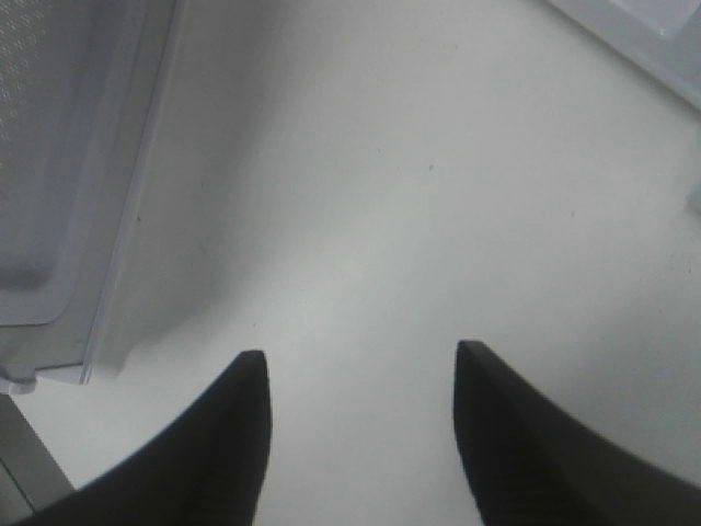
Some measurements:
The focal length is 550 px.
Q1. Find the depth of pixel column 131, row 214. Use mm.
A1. About 301 millimetres.

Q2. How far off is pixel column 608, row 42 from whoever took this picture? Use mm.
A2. About 251 millimetres.

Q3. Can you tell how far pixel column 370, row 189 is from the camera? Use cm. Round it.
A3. About 28 centimetres.

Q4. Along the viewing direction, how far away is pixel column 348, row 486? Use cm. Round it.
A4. About 27 centimetres.

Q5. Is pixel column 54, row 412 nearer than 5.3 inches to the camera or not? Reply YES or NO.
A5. NO.

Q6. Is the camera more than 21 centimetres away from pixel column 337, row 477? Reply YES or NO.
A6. YES.

